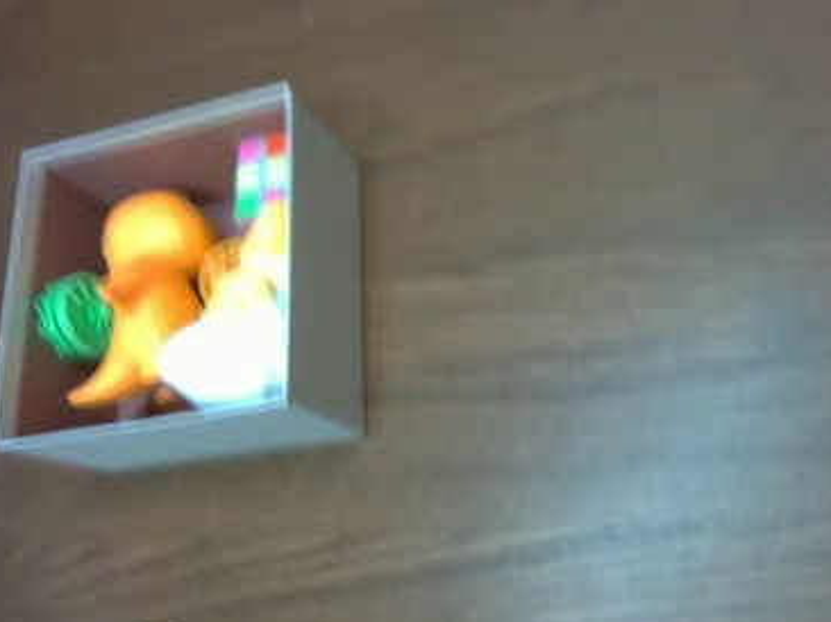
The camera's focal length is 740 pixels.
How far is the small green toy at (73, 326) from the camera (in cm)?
46.5
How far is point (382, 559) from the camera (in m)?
0.44
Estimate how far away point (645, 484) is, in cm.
40.7
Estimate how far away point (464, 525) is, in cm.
42.8
